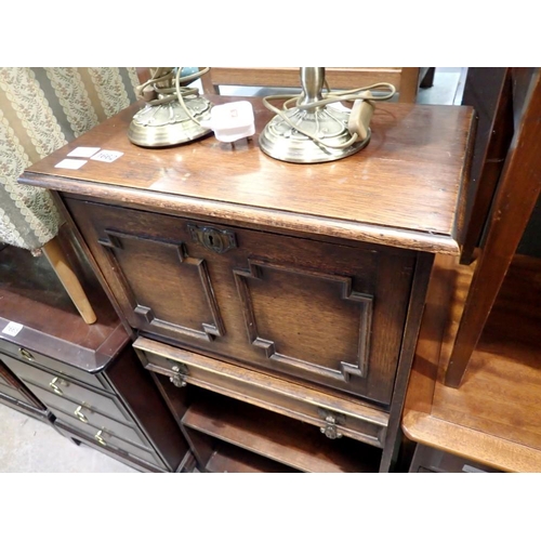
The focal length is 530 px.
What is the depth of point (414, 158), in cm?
73.8
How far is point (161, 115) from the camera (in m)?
0.853
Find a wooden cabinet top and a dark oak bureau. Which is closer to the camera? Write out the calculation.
Wooden cabinet top: at (293, 194), depth ~ 70.1 cm
Dark oak bureau: at (274, 281), depth ~ 80.5 cm
Compare the depths: 70.1 < 80.5
Closer: wooden cabinet top
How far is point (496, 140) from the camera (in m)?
0.914
